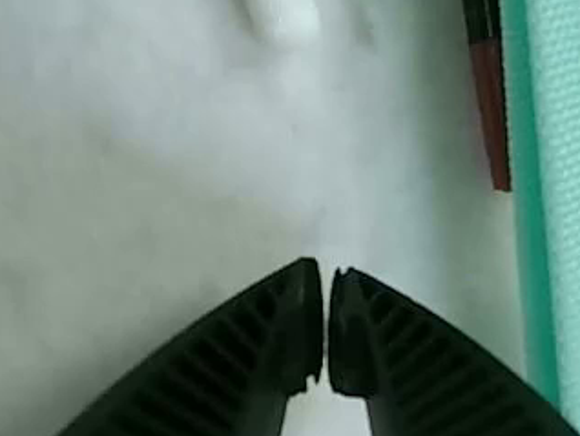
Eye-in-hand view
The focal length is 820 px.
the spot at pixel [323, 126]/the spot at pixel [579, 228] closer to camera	The spot at pixel [579, 228].
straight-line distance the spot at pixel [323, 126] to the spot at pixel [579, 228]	5.3cm.
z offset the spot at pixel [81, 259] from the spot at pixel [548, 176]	2.3cm.
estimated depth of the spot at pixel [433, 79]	16.2cm.
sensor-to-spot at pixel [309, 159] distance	16.1cm.
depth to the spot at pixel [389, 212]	16.3cm.
